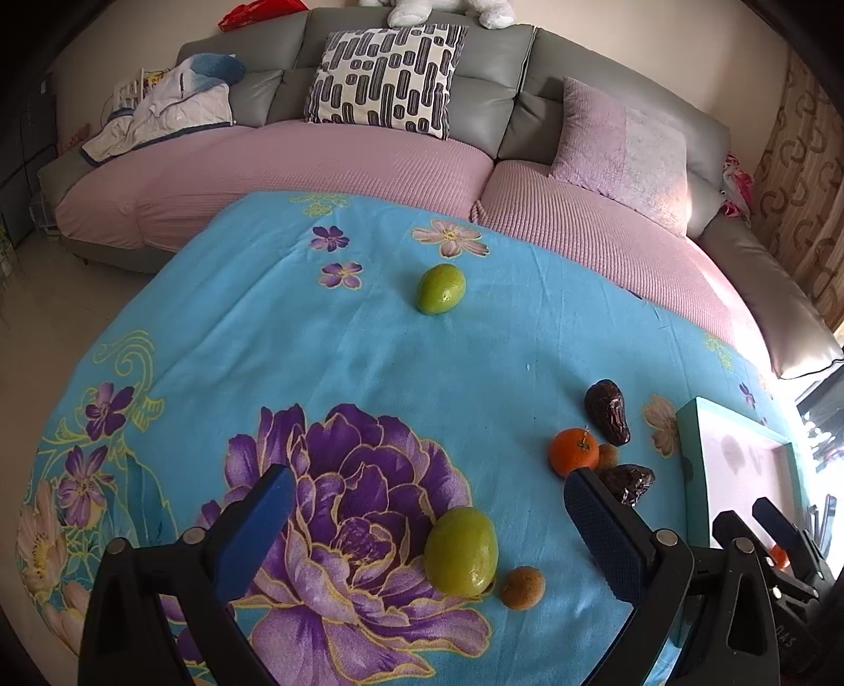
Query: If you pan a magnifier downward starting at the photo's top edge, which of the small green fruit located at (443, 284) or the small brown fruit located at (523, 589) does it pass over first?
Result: The small green fruit
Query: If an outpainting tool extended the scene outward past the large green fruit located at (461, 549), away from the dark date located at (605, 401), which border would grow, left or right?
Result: Left
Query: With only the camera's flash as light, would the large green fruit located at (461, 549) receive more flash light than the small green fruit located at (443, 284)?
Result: Yes
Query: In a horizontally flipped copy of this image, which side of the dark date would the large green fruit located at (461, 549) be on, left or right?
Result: Right
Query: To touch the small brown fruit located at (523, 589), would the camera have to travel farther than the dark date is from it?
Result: No
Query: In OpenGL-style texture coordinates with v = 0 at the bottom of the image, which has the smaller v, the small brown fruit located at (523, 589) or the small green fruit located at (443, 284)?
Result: The small brown fruit
